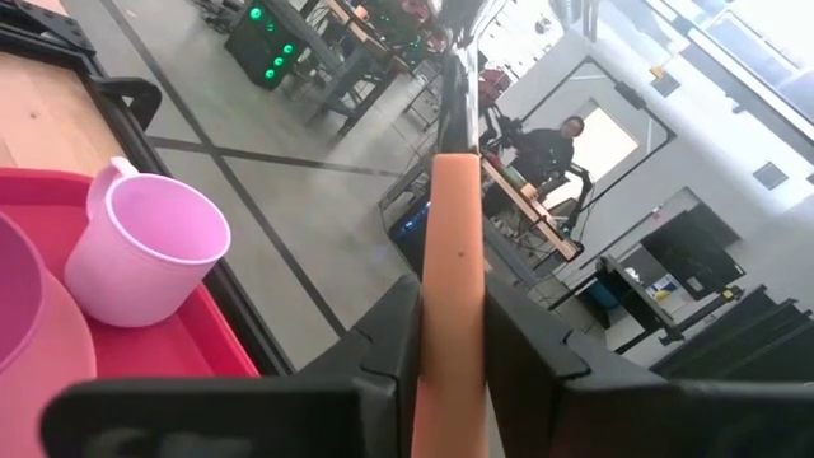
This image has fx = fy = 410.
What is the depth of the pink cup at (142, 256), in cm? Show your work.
Physical size: about 11.5 cm
Endpoints: (114, 325), (175, 179)
Size in pixels = sqrt((175 - 114)^2 + (325 - 179)^2) = 158 px
Depth = focal length * physical size / size in pixels = 410 * 11.5 / 158 = 29.8 cm
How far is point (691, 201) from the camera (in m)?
3.554
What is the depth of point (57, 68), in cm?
45.5
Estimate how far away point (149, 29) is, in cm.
259.8
